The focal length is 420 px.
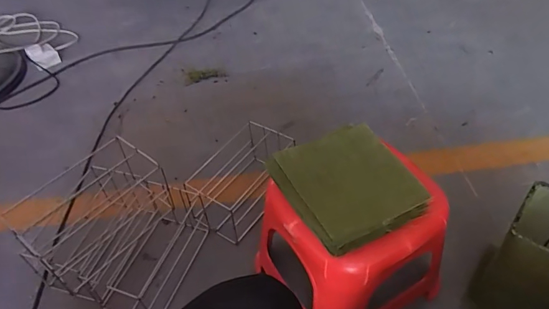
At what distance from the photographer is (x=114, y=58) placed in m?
1.533

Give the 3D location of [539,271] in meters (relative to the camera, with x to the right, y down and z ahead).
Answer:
(0.431, 0.191, 0.688)

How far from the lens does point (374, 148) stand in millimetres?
718

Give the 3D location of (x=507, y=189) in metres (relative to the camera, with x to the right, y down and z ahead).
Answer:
(0.577, 0.087, 1.047)

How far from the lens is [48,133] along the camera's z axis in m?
1.288

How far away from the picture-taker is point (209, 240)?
1.009 metres

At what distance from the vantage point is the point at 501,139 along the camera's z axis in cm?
119.2

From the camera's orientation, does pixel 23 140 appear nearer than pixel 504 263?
No

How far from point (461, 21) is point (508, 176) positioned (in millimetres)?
824

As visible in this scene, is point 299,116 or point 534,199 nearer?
point 534,199

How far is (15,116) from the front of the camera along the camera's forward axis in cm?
134.9

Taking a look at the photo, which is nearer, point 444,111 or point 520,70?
point 444,111

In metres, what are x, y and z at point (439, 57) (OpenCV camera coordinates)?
(0.576, -0.337, 1.475)

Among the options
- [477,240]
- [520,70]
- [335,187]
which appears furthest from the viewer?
[520,70]

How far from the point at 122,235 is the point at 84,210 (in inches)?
4.42

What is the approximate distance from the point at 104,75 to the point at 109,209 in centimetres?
65.6

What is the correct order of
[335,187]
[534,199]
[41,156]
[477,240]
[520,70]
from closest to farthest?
1. [335,187]
2. [534,199]
3. [477,240]
4. [41,156]
5. [520,70]

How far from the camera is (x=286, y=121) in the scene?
1.287 m

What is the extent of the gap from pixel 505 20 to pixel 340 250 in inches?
58.43

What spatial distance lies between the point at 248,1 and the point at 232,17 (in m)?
0.115

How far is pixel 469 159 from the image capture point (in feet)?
3.697

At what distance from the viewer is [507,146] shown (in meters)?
1.126

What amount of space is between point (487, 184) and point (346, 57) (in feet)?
2.135
